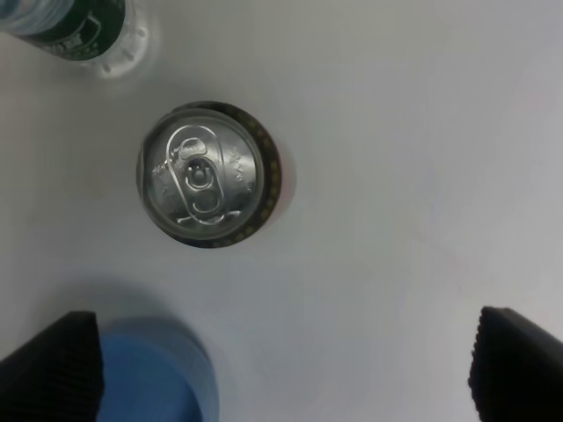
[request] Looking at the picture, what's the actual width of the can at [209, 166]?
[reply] I'd put it at 0.061 m.
